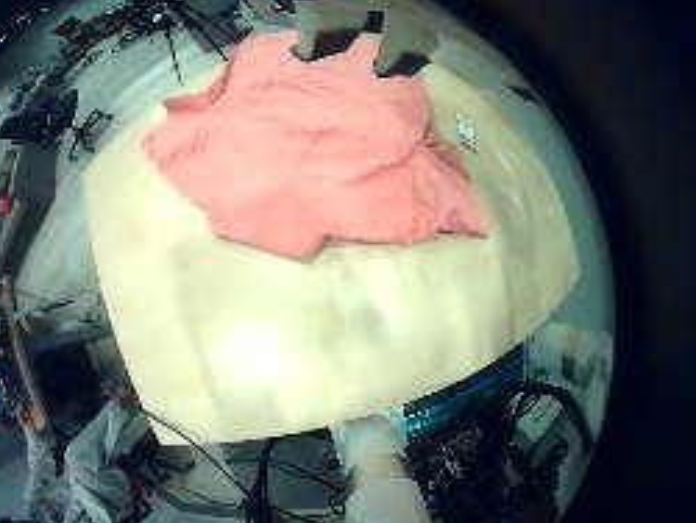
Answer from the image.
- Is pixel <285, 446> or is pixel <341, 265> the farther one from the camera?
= pixel <285, 446>
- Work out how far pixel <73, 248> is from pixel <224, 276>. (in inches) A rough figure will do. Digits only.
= 87
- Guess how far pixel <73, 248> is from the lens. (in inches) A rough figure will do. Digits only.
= 31
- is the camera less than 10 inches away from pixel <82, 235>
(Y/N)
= N.
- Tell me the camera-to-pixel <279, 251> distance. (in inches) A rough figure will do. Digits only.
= 11
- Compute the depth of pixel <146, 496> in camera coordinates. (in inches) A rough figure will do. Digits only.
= 10
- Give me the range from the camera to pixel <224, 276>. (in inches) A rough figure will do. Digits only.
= 11
